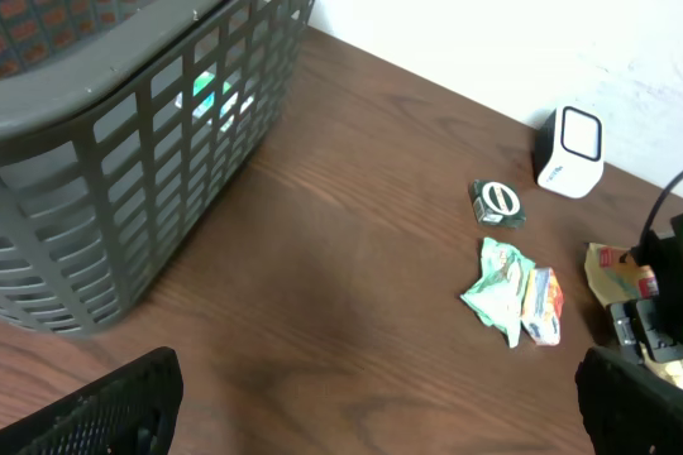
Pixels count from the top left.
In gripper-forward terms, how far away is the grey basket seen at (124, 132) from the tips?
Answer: 114 mm
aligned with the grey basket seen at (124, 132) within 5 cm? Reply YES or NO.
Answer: NO
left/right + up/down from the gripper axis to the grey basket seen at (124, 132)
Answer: 114 mm left, 30 mm up
